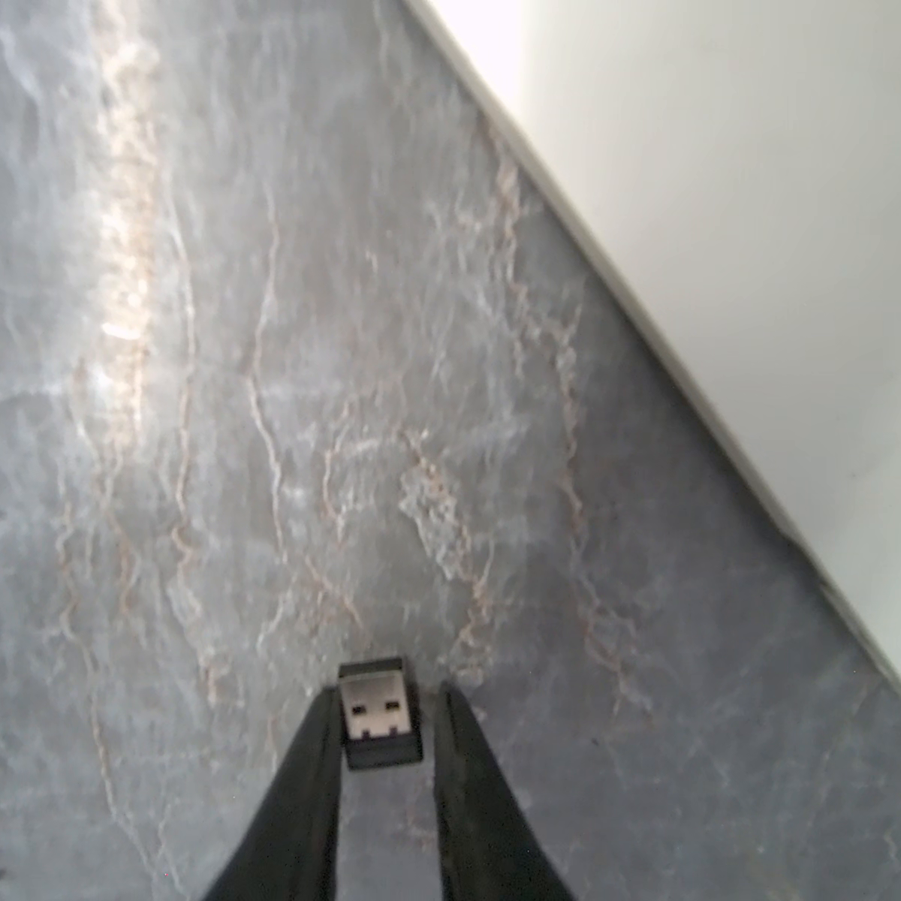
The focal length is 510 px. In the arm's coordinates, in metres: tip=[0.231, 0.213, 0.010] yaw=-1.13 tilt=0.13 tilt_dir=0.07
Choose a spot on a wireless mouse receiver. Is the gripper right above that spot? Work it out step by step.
Wireless mouse receiver: at (377, 713)
Where the gripper would land: (385, 726)
Gap right in the image ≈ -0.001 m
Gap up in the image ≈ 0.006 m
Image right, in the arm's axes = (cos(yaw), sin(yaw)) = (cos(-1.13), sin(-1.13)) = (0.427, -0.904)
Image up, in the arm's axes = (-sin(yaw), cos(yaw)) = (0.904, 0.427)
Move = gap right * image right + gap up * image up = -0.001 * (0.427, -0.904) + 0.006 * (0.904, 0.427) = (0.005, 0.003) m
Goal = tip + move = (0.231, 0.213) + (0.005, 0.003) = (0.236, 0.216) m
Distance to move = sqrt(0.005^2 + 0.003^2) = 0.006 m
Lined up (within 0.02 m)? 0.006 < 0.02, so yes
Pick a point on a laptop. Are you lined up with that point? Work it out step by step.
Laptop: at (829, 272)
Where the gripper would land: (385, 726)
Gap right in the image ≈ 0.050 m
Gap up in the image ≈ 0.077 m
Image right, in the arm's axes = (cos(yaw), sin(yaw)) = (cos(-1.13), sin(-1.13)) = (0.427, -0.904)
Image up, in the arm's axes = (-sin(yaw), cos(yaw)) = (0.904, 0.427)
Move = gap right * image right + gap up * image up = 0.050 * (0.427, -0.904) + 0.077 * (0.904, 0.427) = (0.091, -0.012) m
Goal = tip + move = (0.231, 0.213) + (0.091, -0.012) = (0.322, 0.201) m
Distance to move = sqrt(0.091^2 + (-0.012)^2) = 0.092 m
Lined up (within 0.02 m)? 0.092 >= 0.02, so no
